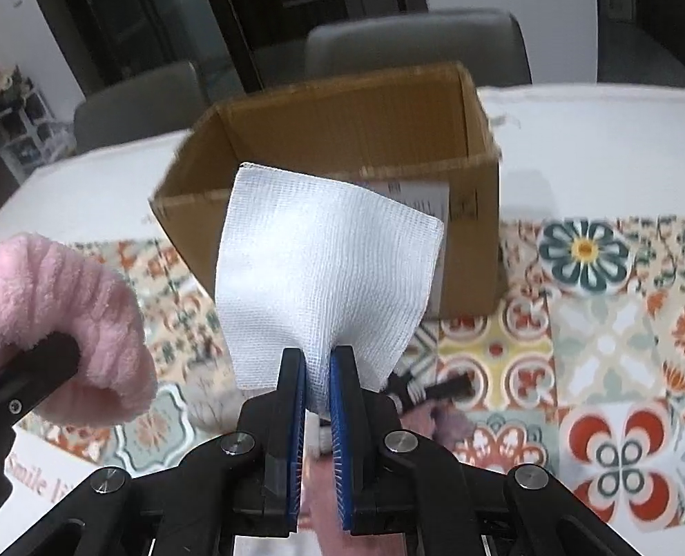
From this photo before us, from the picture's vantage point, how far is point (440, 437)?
0.273 metres

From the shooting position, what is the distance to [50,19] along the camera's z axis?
1.288 m

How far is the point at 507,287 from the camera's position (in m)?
0.341

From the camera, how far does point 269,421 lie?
0.273ft

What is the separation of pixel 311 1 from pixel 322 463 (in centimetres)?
341.6

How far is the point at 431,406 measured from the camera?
276mm

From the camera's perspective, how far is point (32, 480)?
0.995 ft

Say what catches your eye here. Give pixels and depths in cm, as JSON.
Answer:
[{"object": "pink fuzzy cloth", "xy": [364, 545], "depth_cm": 22.2}, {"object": "box", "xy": [364, 132], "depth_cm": 36.6}, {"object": "pink roll", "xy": [54, 311], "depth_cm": 12.7}, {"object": "white woven cloth", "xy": [323, 283], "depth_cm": 12.3}]

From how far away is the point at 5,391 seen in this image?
99 mm

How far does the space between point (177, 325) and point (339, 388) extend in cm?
34.6

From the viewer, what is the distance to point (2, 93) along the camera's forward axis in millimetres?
1419

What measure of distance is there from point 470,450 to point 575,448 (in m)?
0.074

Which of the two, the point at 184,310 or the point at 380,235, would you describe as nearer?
the point at 380,235

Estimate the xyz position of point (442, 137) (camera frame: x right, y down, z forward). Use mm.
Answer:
(91, -124, 358)

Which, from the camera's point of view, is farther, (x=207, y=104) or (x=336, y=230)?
(x=207, y=104)

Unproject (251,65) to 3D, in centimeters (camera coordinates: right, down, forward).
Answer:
(-36.0, -85.2, 152.8)

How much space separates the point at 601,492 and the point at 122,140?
0.958m

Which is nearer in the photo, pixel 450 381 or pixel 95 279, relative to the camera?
pixel 95 279
